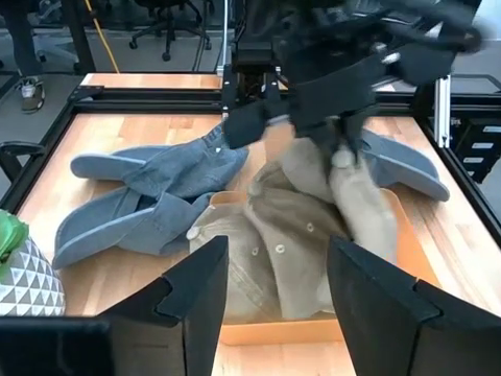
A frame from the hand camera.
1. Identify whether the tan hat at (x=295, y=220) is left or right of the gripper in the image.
right
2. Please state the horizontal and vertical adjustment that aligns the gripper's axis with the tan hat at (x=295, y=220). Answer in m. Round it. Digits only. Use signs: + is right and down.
0.04, 0.09
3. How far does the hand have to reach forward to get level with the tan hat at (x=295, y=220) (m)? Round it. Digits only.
0.22
